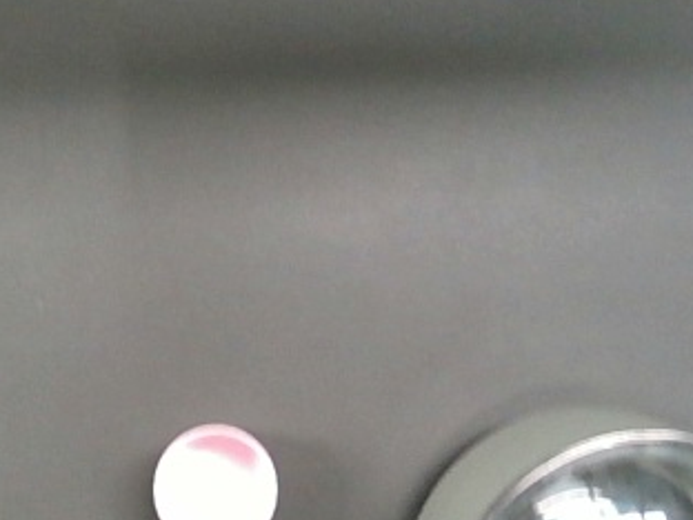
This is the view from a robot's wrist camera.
How far from the cup at (218, 487) is point (296, 390)? 3.9 inches.
how far away is point (89, 474) from point (680, 92) 20.1 inches.
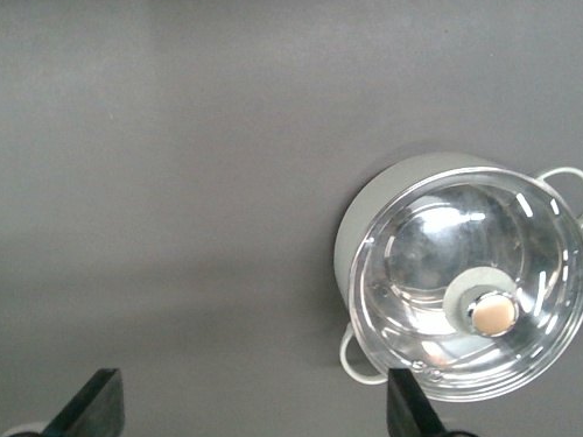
How far from the stockpot at (464, 282) is point (231, 261)? 11.3 inches.
how far away is point (471, 407) from point (363, 14) 21.1 inches.
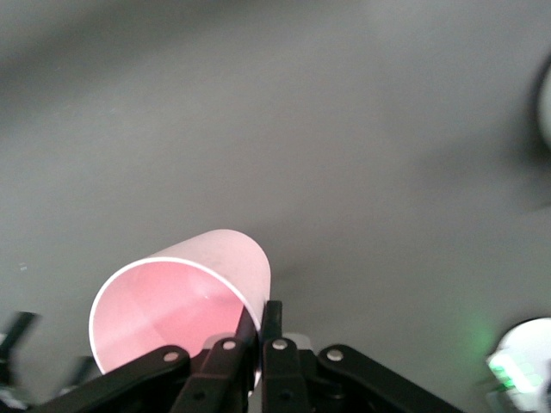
How far from point (46, 132) is the cup at (186, 292)? 22.2 inches.
how far away is point (507, 370) from point (133, 96) 34.0 inches.
